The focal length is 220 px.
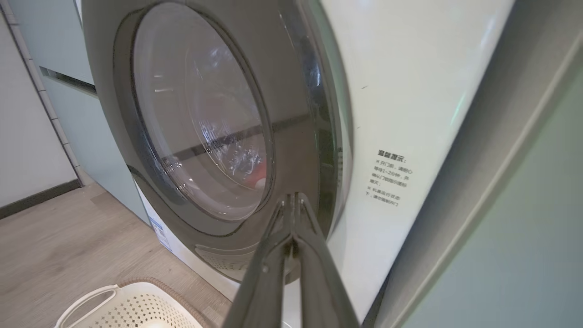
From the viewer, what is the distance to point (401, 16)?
0.456ft

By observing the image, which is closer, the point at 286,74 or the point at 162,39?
the point at 286,74

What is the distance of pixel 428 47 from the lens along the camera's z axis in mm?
139

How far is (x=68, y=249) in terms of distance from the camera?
0.701m

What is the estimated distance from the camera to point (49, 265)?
2.110 ft

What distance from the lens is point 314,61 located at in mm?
154

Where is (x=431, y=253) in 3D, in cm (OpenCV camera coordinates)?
(13.5, 8.6, 21.0)

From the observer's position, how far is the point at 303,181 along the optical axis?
199 mm

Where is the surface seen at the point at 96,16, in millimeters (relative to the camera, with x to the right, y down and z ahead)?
(-278, -211, 301)

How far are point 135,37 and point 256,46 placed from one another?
0.807 ft

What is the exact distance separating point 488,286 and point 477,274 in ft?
0.051

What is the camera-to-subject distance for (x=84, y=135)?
679 millimetres

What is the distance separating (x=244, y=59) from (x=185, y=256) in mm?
580

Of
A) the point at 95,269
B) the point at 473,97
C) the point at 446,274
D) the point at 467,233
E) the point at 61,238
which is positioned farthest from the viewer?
the point at 61,238

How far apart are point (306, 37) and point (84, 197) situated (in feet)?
3.978

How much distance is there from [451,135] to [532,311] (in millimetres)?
176

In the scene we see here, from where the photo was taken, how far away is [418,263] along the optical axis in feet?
0.735

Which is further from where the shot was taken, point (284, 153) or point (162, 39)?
point (162, 39)

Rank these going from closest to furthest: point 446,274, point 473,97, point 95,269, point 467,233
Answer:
point 473,97 < point 467,233 < point 446,274 < point 95,269

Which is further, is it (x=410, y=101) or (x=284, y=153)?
(x=284, y=153)

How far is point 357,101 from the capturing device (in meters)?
0.174

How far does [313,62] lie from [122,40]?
324mm

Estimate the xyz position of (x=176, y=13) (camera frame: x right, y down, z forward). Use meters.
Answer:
(-0.129, -0.170, 0.245)
